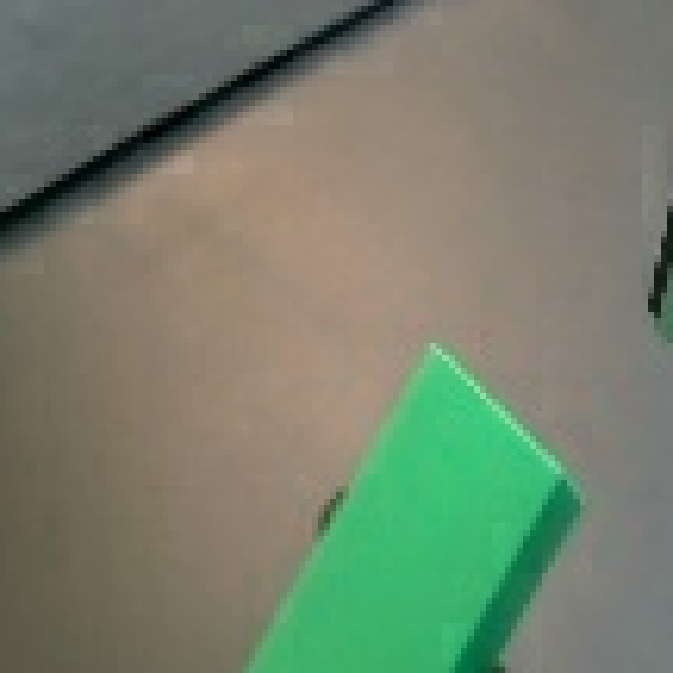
[request] Determine whether the surface at column 576, row 52 is positioned farther from the camera than the surface at column 308, row 458. True or false?
[reply] True
[request] Find the distance between the surface at column 208, row 295 and the camera. Use a full sentence.
[reply] The range from the camera to the surface at column 208, row 295 is 30.9cm.
[request] Estimate depth: the surface at column 283, row 183. Use a full sentence.
[reply] Looking through the camera, the surface at column 283, row 183 is about 34.3cm away.
[request] For this image, determine the depth of the surface at column 34, row 408. Use a full sentence.
[reply] Measured from the camera, the surface at column 34, row 408 is 27.8cm away.
[request] farther from camera: the surface at column 595, row 146 or the surface at column 102, row 638? Use a full sentence.
[reply] Out of the surface at column 595, row 146 and the surface at column 102, row 638, the one further from the camera is the surface at column 595, row 146.
[request] Give me the direct distance from the surface at column 34, row 408 to the surface at column 595, row 146. Use a full sentence.
[reply] The straight-line distance between the surface at column 34, row 408 and the surface at column 595, row 146 is 22.4cm.
